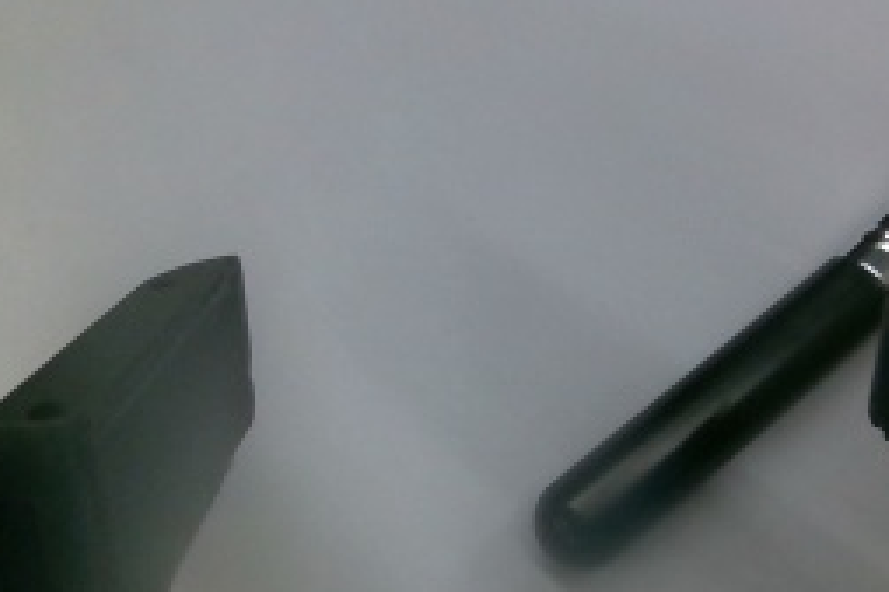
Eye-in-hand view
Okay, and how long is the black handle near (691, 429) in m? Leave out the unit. 0.079
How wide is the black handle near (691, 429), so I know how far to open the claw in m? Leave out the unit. 0.015
